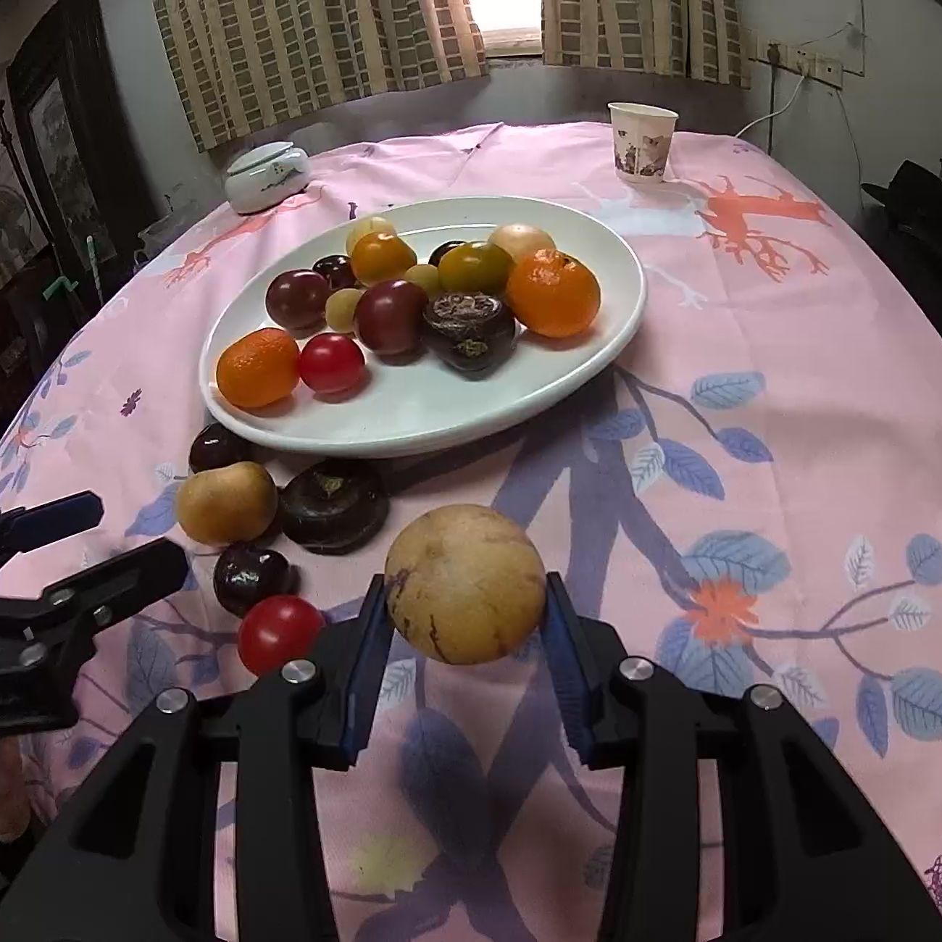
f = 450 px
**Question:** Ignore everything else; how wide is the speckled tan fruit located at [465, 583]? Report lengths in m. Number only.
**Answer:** 0.038

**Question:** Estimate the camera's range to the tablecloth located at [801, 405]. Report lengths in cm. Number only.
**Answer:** 16.8

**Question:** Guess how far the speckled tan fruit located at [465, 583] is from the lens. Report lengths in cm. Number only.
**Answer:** 9.8

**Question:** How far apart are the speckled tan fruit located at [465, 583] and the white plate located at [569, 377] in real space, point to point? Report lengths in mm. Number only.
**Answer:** 94

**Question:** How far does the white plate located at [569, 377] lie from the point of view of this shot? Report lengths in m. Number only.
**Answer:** 0.160

